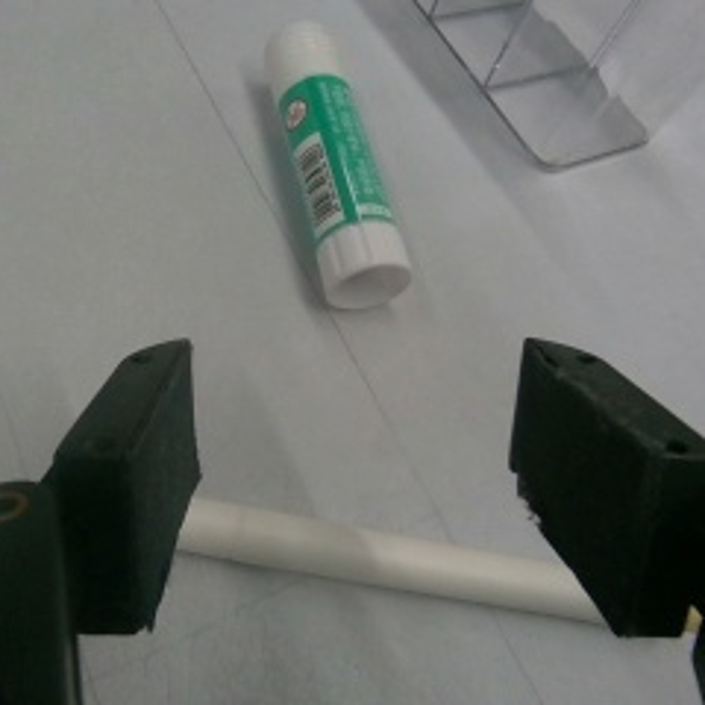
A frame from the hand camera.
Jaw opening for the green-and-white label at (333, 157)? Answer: around 0.023 m
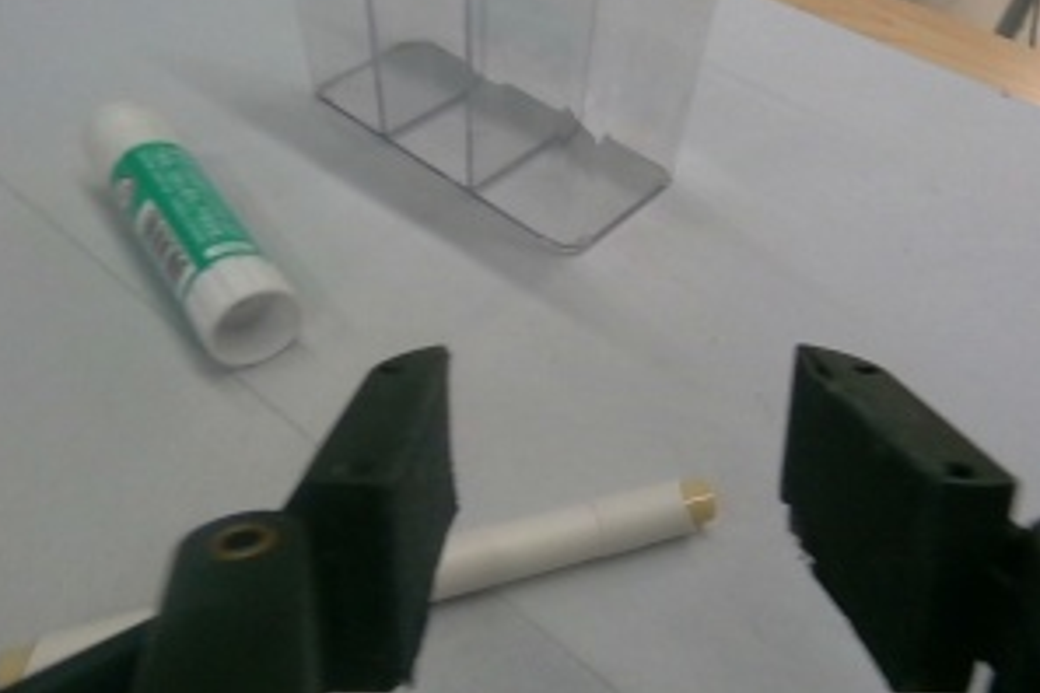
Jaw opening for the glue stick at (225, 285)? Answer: around 0.023 m
